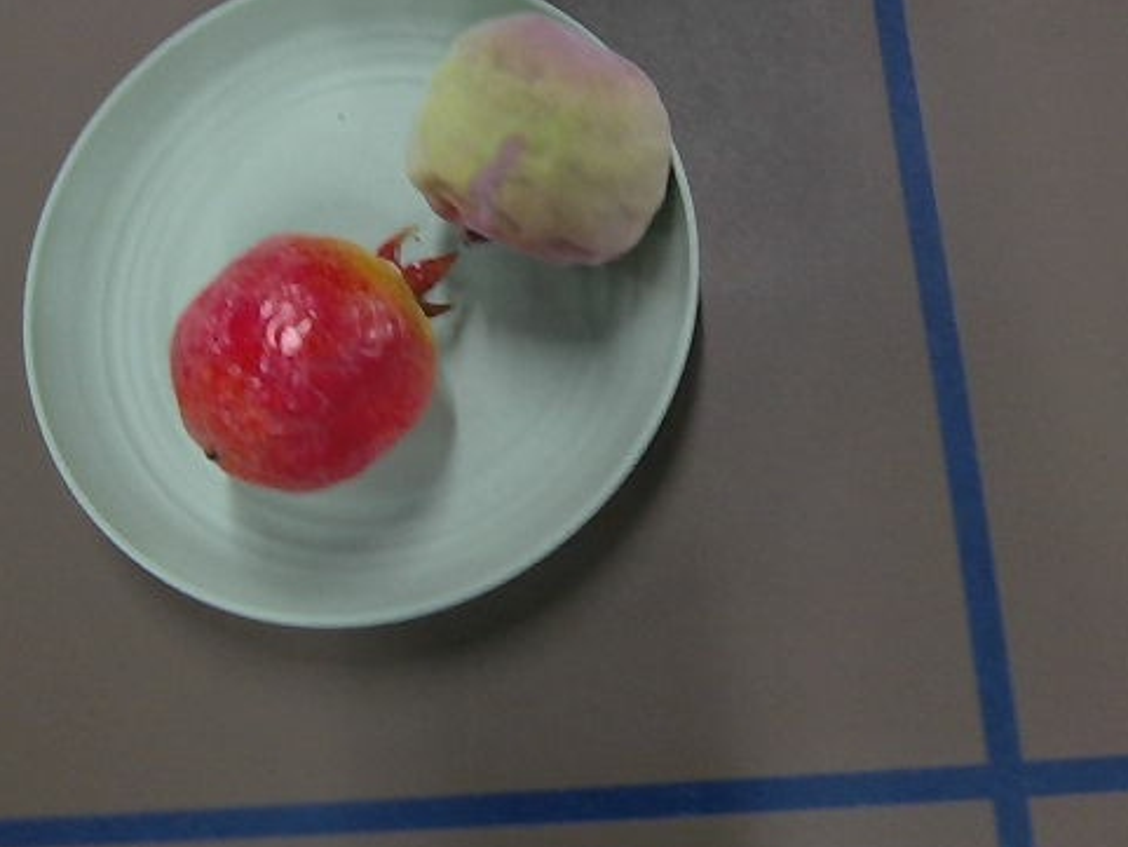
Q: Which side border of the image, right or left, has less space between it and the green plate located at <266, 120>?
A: left
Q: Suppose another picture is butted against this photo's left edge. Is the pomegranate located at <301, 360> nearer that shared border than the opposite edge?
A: yes
